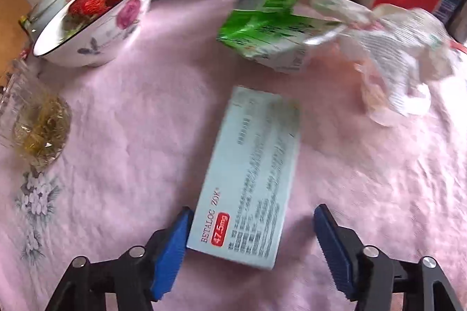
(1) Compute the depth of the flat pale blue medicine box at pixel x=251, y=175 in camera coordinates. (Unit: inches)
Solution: The depth is 4.5 inches.
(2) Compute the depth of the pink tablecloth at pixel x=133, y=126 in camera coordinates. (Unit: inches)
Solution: The depth is 5.5 inches.
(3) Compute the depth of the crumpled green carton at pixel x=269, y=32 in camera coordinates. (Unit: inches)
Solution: The depth is 5.9 inches.
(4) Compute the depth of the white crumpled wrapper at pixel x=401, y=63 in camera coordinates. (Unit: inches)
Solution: The depth is 3.7 inches.
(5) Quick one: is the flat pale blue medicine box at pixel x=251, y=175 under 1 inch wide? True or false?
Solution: False.
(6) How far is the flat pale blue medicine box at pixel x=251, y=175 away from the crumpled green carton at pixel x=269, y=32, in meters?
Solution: About 0.113 meters apart.
